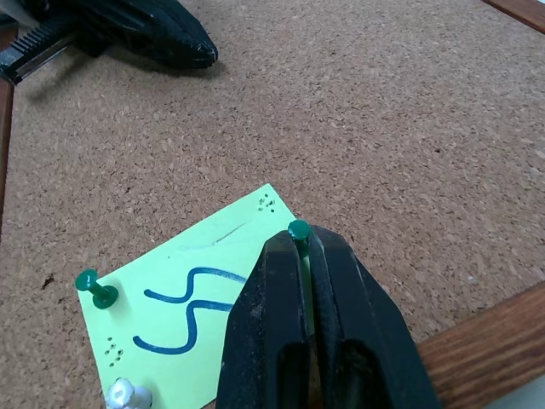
how much farther pixel 241,154 is than the green pushpin at 297,228 (cm) ... 3.7
the green note at 182,311 or the white pin at 127,394 in front ... white pin
nearer to lens (pixel 495,66 / pixel 68,239) ... pixel 68,239
pixel 513,168 depth value (cm) ... 12.3
nearer the camera, pixel 429,60 or pixel 517,238 ... pixel 517,238
pixel 156,246 distance to camera (cm) ... 11.7
the green note at 182,311 / the green pushpin at 297,228 distance (cm) ... 4.4
